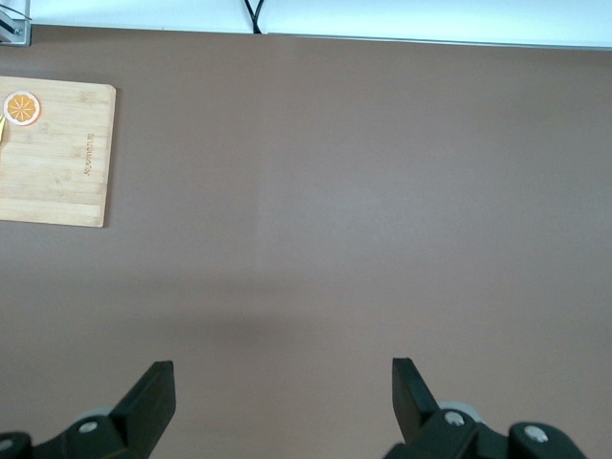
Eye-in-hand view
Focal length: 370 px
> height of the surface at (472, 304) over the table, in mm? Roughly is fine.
0
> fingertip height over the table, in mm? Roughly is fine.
453
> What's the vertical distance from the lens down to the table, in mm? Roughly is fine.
618
